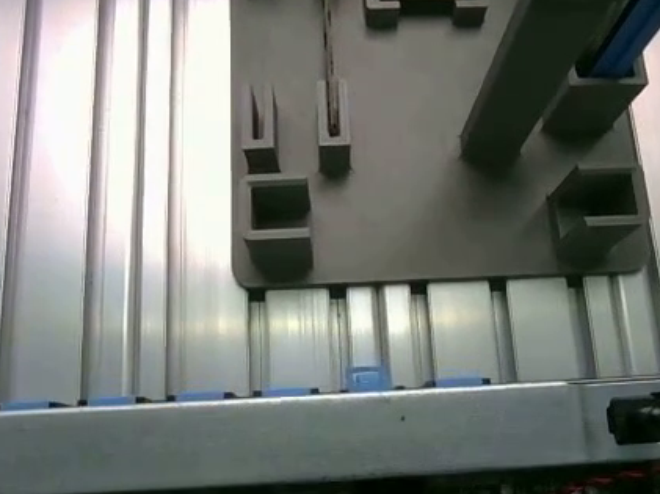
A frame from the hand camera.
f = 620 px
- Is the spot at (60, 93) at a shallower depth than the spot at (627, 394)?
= No
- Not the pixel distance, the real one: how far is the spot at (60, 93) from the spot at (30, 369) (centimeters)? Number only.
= 15.1
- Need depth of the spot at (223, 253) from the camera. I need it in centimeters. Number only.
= 31.8
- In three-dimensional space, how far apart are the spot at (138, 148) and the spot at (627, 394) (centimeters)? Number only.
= 28.2
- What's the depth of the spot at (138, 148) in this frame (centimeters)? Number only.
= 33.8
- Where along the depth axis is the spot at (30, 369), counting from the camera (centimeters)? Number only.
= 29.8
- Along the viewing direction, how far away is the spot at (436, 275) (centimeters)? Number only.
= 30.9
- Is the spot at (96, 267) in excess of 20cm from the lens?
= Yes
